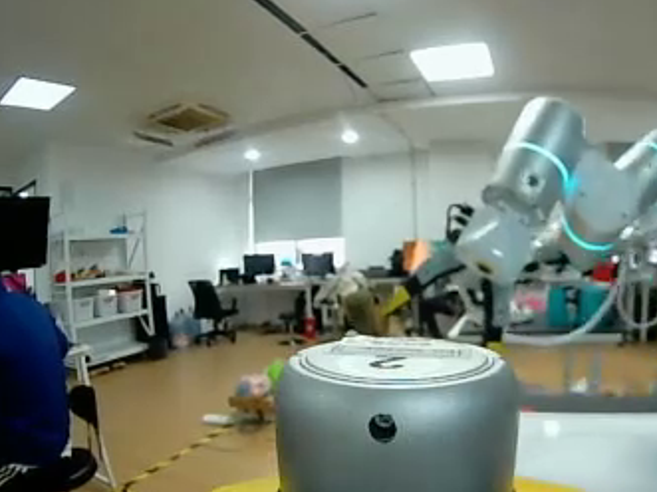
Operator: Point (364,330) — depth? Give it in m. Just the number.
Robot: 3.87
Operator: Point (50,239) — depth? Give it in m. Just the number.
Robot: 3.94
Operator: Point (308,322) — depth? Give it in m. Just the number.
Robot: 5.43
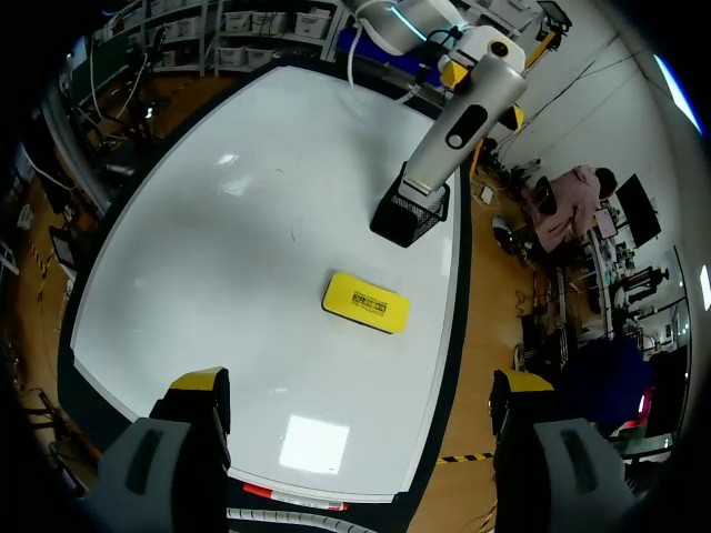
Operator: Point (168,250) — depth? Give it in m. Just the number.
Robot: 0.25
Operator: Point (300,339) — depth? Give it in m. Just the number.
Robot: 0.27
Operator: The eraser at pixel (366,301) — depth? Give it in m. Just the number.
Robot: 0.30
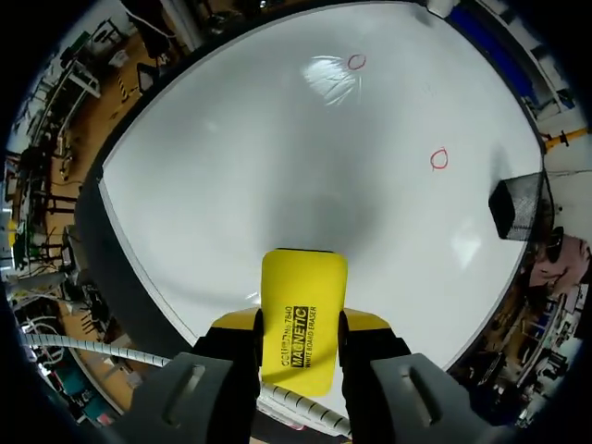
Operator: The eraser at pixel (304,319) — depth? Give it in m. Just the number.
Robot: 0.09
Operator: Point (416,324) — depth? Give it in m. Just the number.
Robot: 0.17
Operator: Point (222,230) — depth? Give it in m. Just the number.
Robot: 0.17
